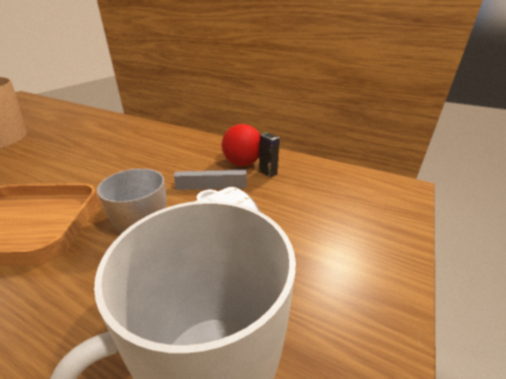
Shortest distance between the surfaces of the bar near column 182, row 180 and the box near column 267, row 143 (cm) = 3.9
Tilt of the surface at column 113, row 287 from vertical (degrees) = 0
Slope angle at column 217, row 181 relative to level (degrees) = 90
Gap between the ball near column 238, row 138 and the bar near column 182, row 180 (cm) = 3.0
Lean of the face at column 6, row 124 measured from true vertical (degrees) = 7
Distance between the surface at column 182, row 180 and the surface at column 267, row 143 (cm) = 13.3
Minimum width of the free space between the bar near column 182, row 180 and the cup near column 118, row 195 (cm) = 4.2
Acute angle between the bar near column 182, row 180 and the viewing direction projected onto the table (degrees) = 86
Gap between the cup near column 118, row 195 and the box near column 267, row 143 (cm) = 15.9
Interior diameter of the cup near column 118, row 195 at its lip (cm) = 6.8
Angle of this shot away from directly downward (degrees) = 57
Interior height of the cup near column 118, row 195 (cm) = 5.0
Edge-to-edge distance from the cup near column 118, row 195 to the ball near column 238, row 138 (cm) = 12.5
